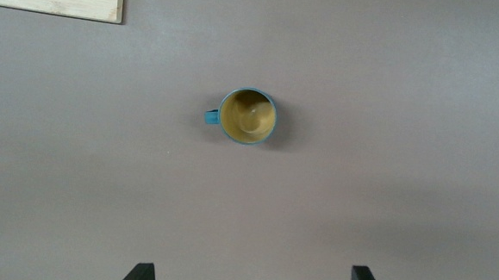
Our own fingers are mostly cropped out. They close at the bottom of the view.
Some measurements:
Q1. how far is the cup located at (246, 115) away from the gripper tips
A1. 424mm

